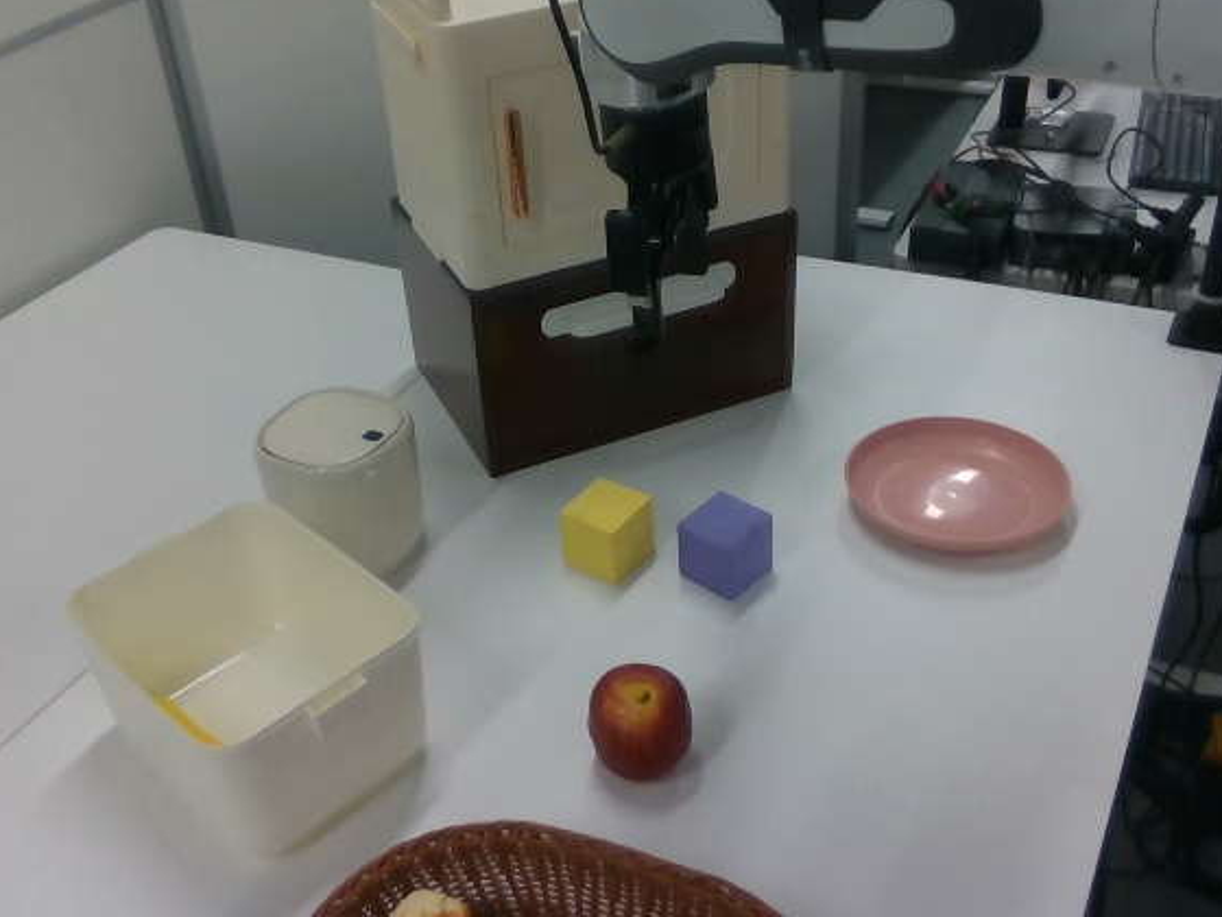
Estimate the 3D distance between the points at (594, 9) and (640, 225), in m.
0.19
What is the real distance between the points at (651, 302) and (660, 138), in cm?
11.9
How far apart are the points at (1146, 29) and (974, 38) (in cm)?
7.7
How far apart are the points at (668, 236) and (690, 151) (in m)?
0.06
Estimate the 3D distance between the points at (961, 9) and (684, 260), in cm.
41.5
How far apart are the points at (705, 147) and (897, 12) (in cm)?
27.4
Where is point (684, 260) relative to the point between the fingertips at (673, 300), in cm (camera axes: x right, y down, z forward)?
1.2, -3.3, 3.0
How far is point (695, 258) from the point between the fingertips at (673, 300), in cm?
4.6
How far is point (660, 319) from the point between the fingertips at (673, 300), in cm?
5.1
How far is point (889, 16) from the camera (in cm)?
66.1
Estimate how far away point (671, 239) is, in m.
0.94
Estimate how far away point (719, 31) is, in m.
0.72
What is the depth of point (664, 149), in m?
0.91
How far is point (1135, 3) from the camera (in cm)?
62.0
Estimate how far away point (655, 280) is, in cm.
94.1
